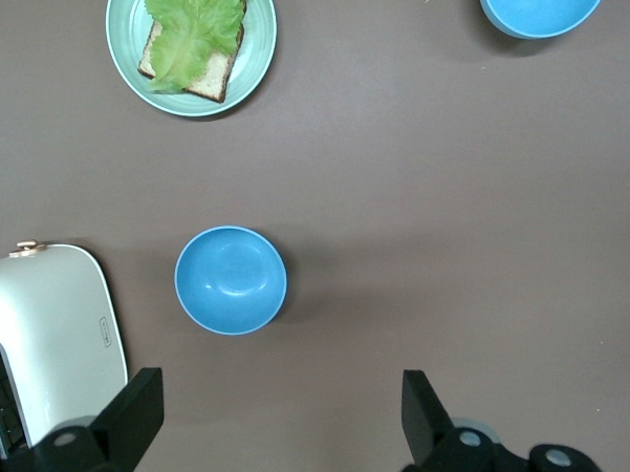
Question: Going sideways, which direction moves the gripper toward the blue bowl at 231,280: right or left?
[A] right [B] left
Answer: B

Question: pick one, left or right: which side of the toaster is the blue bowl at 231,280 on in the picture?
[A] left [B] right
Answer: B

